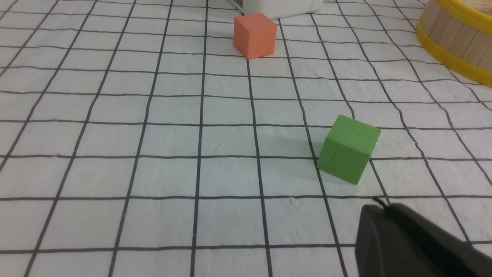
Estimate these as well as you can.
More than 8 cm wide: is that true of the green cube @ (349, 149)?
Answer:
no
What distance is the green cube @ (349, 149) from the camera at? Measure in centimeters. Just the number.
Answer:
27.8
Depth reading at the orange cube @ (255, 35)? Measure in centimeters. Just the number.
Answer:
41.0
